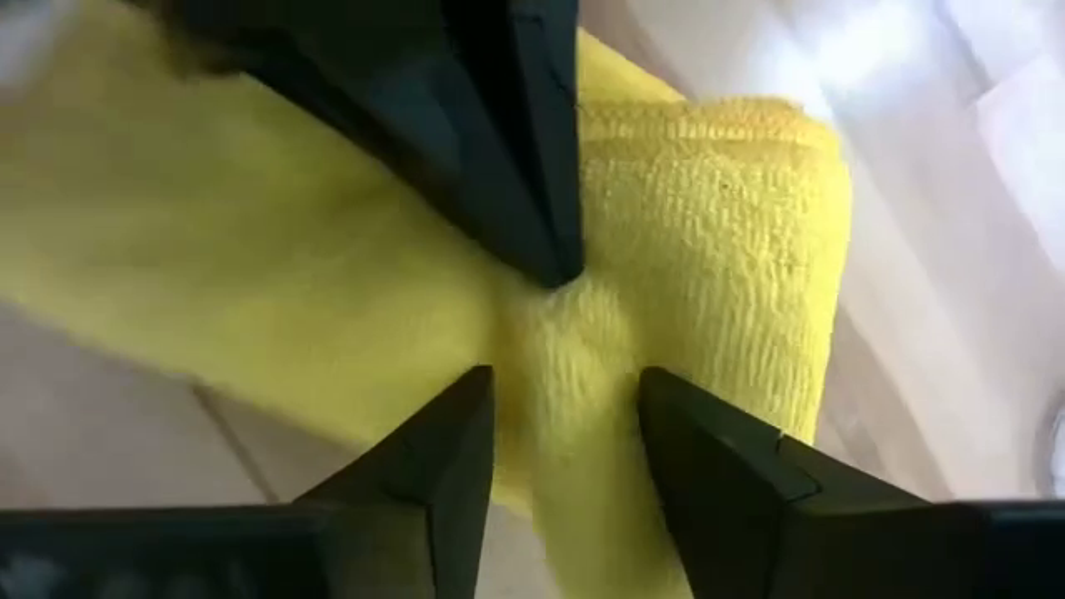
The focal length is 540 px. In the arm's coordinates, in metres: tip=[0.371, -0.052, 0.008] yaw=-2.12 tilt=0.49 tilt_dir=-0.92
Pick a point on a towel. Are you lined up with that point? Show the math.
Towel: pixel (566, 340)
Where the gripper would land: (585, 390)
Error right in the picture ≈ -0.003 m
Error up in the picture ≈ 0.011 m
Picture right, in the arm's axes = (cos(yaw), sin(yaw)) = (cos(-2.12), sin(-2.12)) = (-0.522, -0.853)
Picture up, in the arm's axes = (-sin(yaw), cos(yaw)) = (0.853, -0.522)
Move = error right × picture right + error up × picture up = -0.003 × (-0.522, -0.853) + 0.011 × (0.853, -0.522) = (0.011, -0.003) m
Goal = tip + move = (0.371, -0.052) + (0.011, -0.003) = (0.382, -0.055) m
Length of the move = √(0.011² + (-0.003)²) = 0.011 m
Lined up (within 0.02 m)? 0.011 < 0.02, so yes
